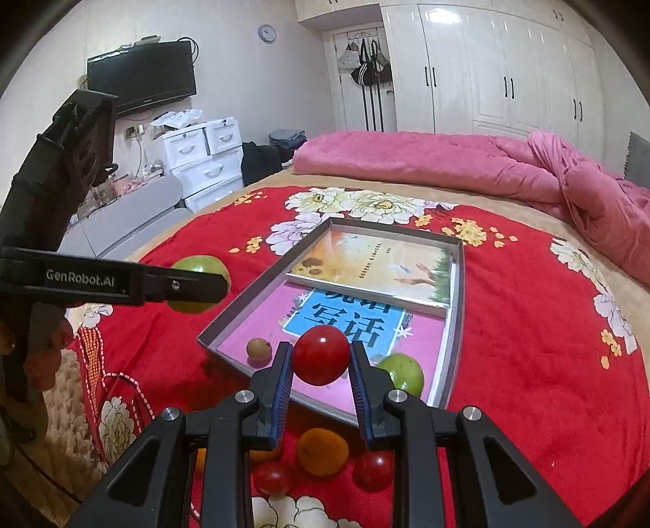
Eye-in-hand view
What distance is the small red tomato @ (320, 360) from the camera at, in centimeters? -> 10.4 centimeters
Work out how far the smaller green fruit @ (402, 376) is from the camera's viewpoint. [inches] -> 6.5 inches
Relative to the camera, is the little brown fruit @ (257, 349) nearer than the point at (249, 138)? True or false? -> true
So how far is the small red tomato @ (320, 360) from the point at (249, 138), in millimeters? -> 2306 millimeters
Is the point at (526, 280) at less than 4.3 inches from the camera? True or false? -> false
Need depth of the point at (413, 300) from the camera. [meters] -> 0.261 meters
